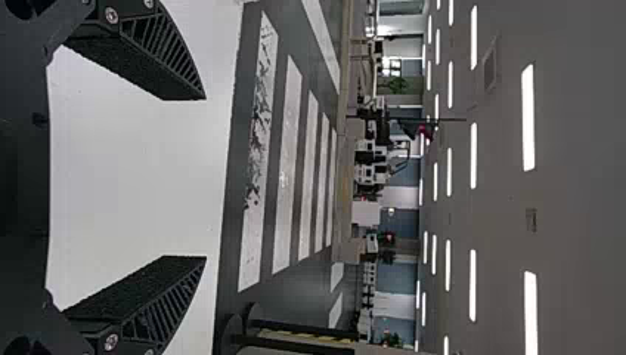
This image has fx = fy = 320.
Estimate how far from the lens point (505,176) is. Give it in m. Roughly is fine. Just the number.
4.46
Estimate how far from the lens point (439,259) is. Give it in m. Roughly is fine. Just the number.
9.28
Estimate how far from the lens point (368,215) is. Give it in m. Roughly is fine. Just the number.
8.84
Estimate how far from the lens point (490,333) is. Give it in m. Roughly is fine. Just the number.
4.80
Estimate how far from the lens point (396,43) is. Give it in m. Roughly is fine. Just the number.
14.89
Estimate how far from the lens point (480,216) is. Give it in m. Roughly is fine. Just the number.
5.53
